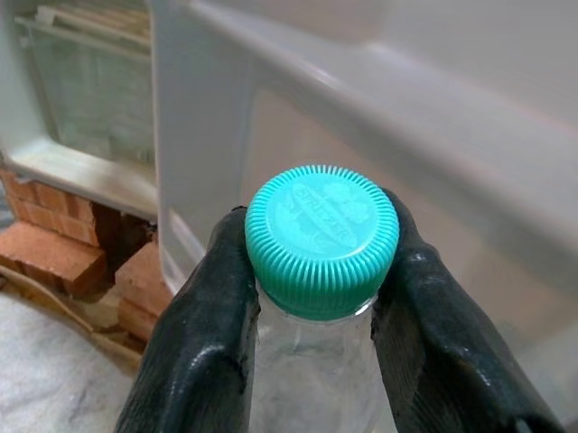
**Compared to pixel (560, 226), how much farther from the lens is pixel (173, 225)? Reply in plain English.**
In this image, pixel (173, 225) is behind pixel (560, 226) by roughly 27.3cm.

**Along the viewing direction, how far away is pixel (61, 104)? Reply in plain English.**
The range from the camera to pixel (61, 104) is 65.0cm.

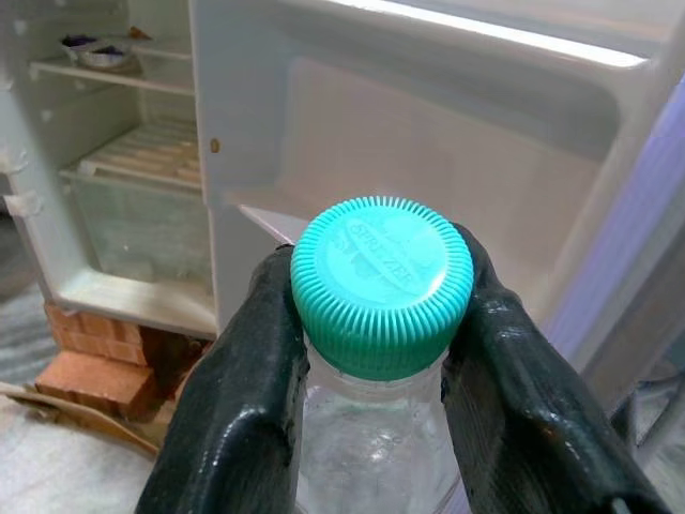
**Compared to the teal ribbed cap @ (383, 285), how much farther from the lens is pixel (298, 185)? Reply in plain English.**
In this image, pixel (298, 185) is behind the teal ribbed cap @ (383, 285) by roughly 38.0cm.

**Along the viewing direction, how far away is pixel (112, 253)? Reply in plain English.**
The range from the camera to pixel (112, 253) is 84.6cm.

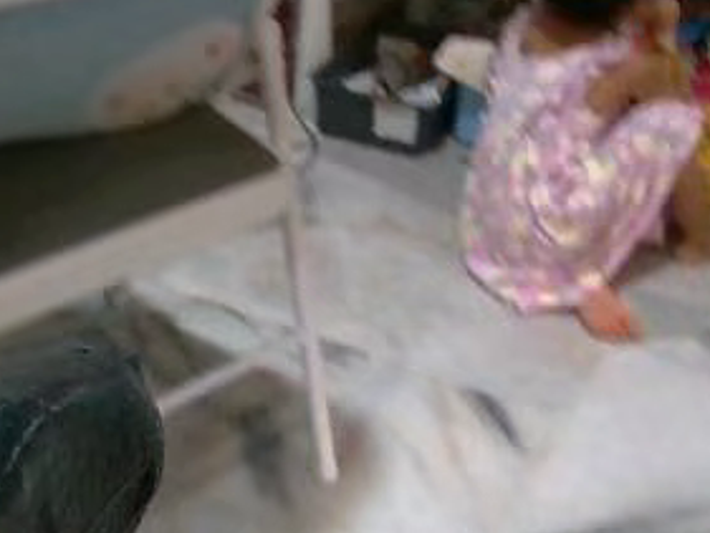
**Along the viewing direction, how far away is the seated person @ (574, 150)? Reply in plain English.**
The range from the camera to the seated person @ (574, 150) is 135.5cm.

